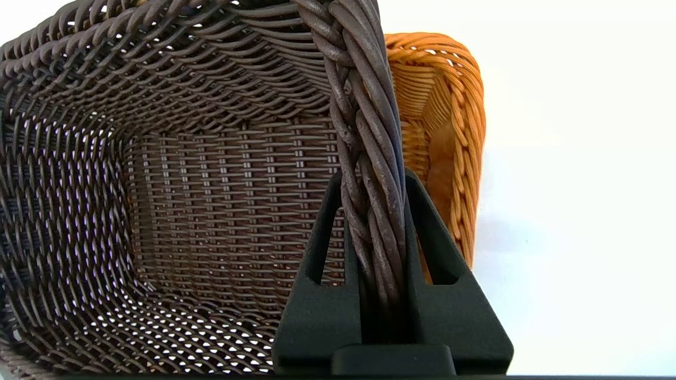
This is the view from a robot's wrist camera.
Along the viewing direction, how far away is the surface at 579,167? Maybe 27.6cm.
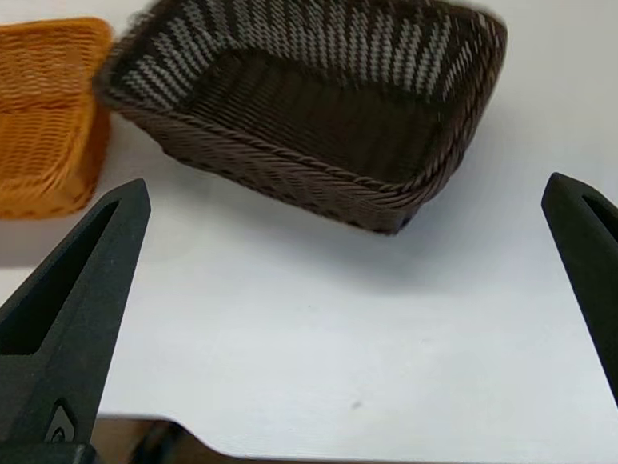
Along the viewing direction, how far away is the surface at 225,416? Maybe 34.6cm.
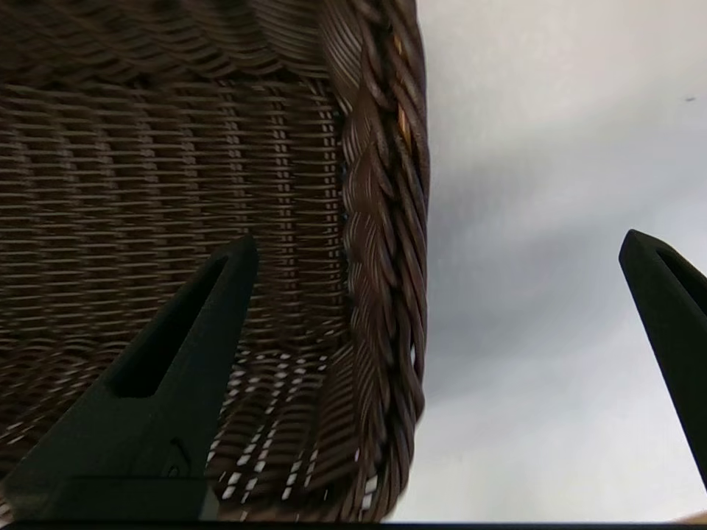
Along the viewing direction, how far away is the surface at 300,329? Maybe 25.9cm.
